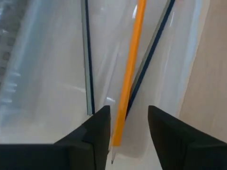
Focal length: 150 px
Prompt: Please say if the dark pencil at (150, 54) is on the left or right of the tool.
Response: Right.

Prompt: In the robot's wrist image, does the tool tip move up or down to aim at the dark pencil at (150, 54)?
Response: Up.

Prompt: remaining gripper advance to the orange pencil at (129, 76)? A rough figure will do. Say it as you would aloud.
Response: Three centimetres.

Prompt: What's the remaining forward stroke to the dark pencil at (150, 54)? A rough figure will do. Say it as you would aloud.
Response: Five centimetres.

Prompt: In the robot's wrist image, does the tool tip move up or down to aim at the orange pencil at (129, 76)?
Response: Up.

